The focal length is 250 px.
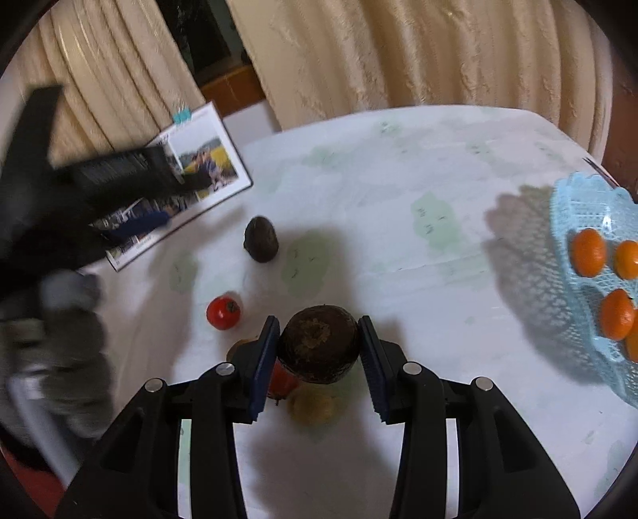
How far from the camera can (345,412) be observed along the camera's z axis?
129 millimetres

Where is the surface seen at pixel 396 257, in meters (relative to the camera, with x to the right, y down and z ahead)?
(0.064, -0.004, 0.190)

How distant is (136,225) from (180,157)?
0.606 ft

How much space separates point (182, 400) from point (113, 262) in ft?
1.329

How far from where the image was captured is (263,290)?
210 mm

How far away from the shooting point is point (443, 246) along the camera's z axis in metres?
0.182

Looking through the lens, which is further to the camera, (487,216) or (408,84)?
(408,84)

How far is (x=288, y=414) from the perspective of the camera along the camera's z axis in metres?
0.137

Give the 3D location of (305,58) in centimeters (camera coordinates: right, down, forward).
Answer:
(-2.6, -48.1, 43.4)

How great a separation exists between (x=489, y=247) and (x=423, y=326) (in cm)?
9.3

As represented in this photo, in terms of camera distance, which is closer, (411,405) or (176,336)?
(411,405)

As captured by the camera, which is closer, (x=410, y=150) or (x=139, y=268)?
(x=410, y=150)

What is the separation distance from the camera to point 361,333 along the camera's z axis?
0.358 feet

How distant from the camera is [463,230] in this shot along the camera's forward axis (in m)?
0.185

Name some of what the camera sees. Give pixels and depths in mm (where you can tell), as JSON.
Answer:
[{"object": "dark brown fruit", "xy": [319, 343], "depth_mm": 103}, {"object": "white table", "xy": [399, 167], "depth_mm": 263}, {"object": "pale blue basket", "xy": [574, 280]}]

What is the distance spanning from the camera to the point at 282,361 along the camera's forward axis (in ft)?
0.360

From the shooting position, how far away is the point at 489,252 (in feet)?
0.538

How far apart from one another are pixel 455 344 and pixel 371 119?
0.348 m
